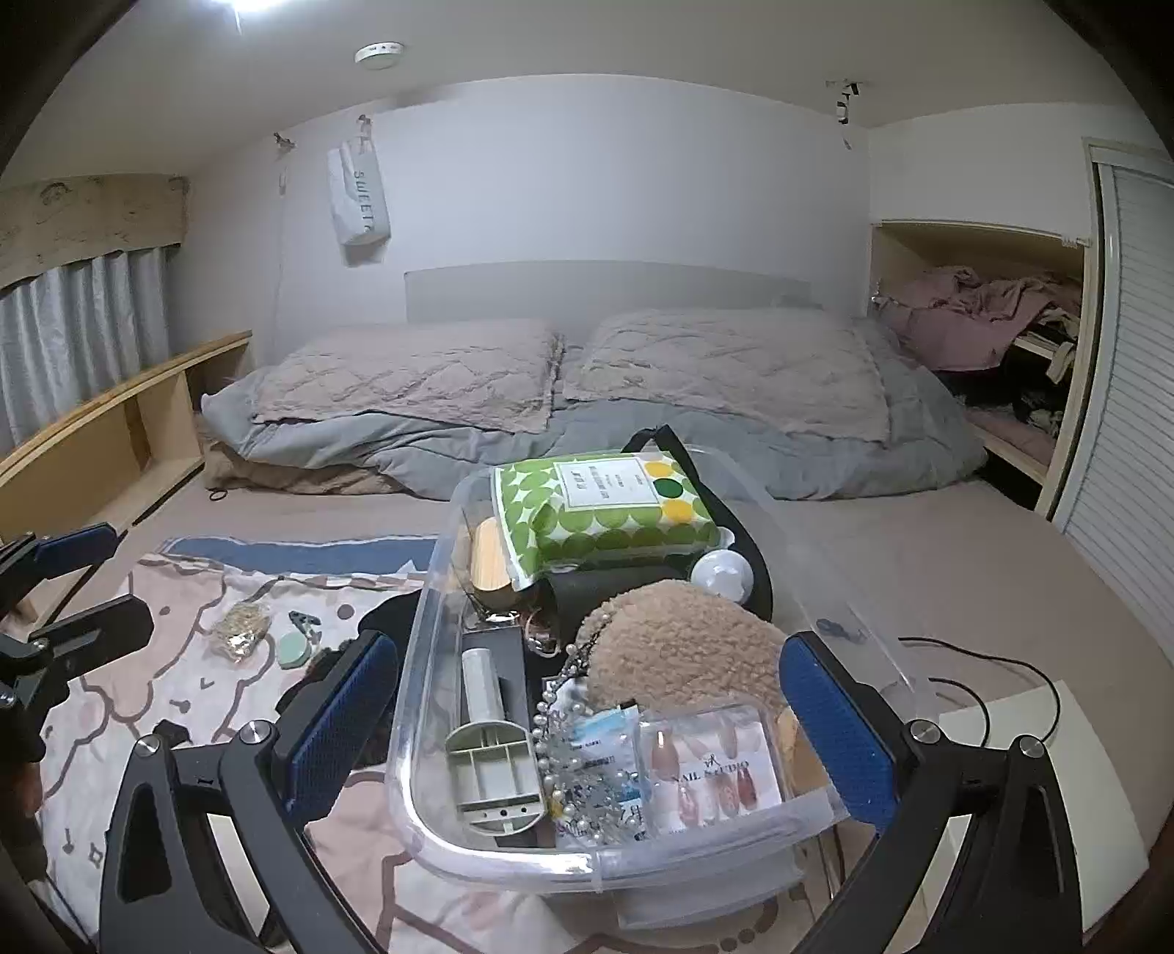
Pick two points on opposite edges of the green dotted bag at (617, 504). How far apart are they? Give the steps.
True size ≈ 16.0 cm
Opposite edges: (502, 529), (694, 489)
Size in the image = √((694 − 502)² + (529 − 489)²) = 196 px
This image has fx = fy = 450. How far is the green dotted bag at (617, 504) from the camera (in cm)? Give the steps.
Distance from the camera = focal length × true size / size in the image = 450 × 16.0 / 196 = 36.7 cm
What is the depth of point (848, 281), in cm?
113.5
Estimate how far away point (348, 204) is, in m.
0.851
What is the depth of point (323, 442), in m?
0.771
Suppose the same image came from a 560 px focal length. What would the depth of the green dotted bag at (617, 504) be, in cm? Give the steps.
Distance from the camera = focal length × true size / size in the image = 560 × 16.0 / 196 = 45.7 cm
